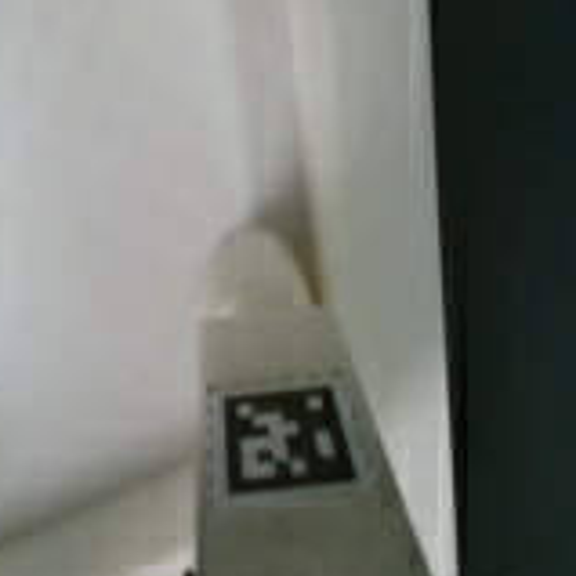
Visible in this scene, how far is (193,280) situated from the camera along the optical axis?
0.515 ft

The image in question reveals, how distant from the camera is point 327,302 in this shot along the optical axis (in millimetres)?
142

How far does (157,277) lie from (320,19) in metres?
0.061

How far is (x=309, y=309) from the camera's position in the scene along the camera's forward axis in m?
0.139

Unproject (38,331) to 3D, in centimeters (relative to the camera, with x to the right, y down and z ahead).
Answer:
(-6.8, 0.7, 15.3)

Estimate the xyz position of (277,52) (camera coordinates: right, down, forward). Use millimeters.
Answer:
(-3, -34, 149)

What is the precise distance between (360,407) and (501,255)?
0.095m

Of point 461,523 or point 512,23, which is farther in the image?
point 461,523

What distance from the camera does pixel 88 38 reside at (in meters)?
0.141

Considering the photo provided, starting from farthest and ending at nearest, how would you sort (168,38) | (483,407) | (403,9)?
(483,407)
(168,38)
(403,9)

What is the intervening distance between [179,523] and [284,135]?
0.065 meters

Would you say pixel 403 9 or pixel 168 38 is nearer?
pixel 403 9

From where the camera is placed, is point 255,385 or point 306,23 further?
point 306,23

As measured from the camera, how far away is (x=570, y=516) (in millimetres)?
194

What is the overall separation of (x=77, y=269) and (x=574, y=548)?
16.8 centimetres

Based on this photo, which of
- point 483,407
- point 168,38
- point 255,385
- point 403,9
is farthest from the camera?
point 483,407

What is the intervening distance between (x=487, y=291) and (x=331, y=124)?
0.232 ft

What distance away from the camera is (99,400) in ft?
0.521

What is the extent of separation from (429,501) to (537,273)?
5.6cm

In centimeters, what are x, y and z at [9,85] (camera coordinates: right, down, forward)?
(-6.9, -2.8, 14.1)

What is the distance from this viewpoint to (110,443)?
6.36 inches

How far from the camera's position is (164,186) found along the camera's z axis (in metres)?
0.151

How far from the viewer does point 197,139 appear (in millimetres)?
150
